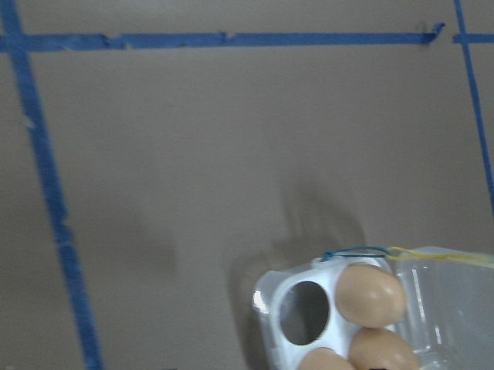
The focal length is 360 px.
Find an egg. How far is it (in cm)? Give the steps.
Position in the image: (369, 297)
Endpoints: (360, 325), (381, 268)
Size in pixels = √((381 - 360)² + (325 - 268)²) = 61 px
Physical size ≈ 4.2 cm
Distance from the camera = focal length · physical size / size in pixels = 360 · 4.2 / 61 = 24.8 cm
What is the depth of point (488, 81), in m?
0.380
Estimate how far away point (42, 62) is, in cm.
20.9
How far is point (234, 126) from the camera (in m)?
0.258
